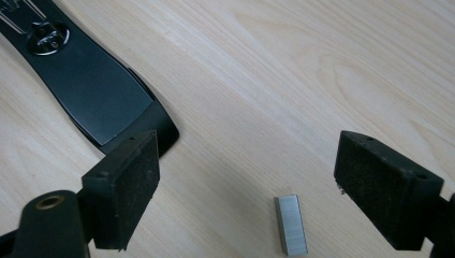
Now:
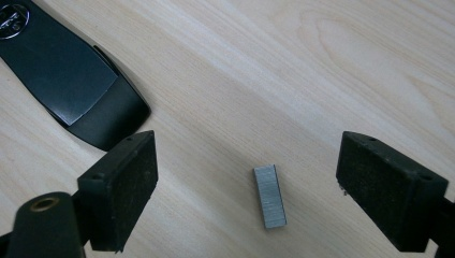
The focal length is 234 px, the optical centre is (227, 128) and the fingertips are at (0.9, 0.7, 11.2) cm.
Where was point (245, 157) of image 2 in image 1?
[268, 186]
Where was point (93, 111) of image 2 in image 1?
[126, 132]
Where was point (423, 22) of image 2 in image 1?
[422, 74]
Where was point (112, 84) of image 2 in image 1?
[147, 107]
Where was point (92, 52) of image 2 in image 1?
[126, 72]
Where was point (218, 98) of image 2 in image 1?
[244, 127]
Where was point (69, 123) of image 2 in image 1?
[101, 142]
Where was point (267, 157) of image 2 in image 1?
[288, 187]
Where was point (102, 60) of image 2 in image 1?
[136, 81]
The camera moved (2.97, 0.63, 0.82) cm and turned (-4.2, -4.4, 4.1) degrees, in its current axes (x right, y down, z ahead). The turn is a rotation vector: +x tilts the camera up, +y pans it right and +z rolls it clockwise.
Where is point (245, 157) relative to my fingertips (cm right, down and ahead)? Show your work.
Match in image 1: (268, 186)
Lens distortion: small
Without the rotation = (268, 186) rotated by (4.2, 4.4, -4.1) degrees = (290, 165)
Parallax in x = 290 - 245 = 45 px
Pixels from centre = 290 - 227 = 63 px
Depth = (focal length × move right - pixels from centre × move ahead) / parallax = (234 × 2.97 - 63 × 0.82) / 45 = (694.98 - 51.66) / 45 = 643.32 / 45 = 14.3 cm
Right of the camera = (x - centre x) × depth / focal length = (245 - 227) × 14.3 / 234 = 1.1 cm
Down from the camera = (y - centre y) × depth / focal length = (157 - 128) × 14.3 / 234 = 1.8 cm
Offset = (right, down, depth) - fingertips = (1.1, 1.8, 14.3) - (0.9, 0.7, 11.2) = (0.2, 1.1, 3.1) cm
If I closed now, would that point be between the fingertips? no
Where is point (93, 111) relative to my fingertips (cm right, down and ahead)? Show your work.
Match in image 1: (126, 132)
Lens distortion: small
Without the rotation = (126, 132) rotated by (4.2, 4.4, -4.1) degrees = (147, 121)
Parallax in x = 147 - 93 = 54 px
Pixels from centre = 147 - 227 = -80 px
Depth = (focal length × move right - pixels from centre × move ahead) / parallax = (234 × 2.97 - (-80) × 0.82) / 54 = (694.98 - (-65.6)) / 54 = 760.58 / 54 = 14.1 cm
Right of the camera = (x - centre x) × depth / focal length = (93 - 227) × 14.1 / 234 = -8.1 cm
Down from the camera = (y - centre y) × depth / focal length = (111 - 128) × 14.1 / 234 = -1.0 cm
Offset = (right, down, depth) - fingertips = (-8.1, -1.0, 14.1) - (0.9, 0.7, 11.2) = (-9.0, -1.7, 2.9) cm
If I closed now, would that point be between the fingertips? no
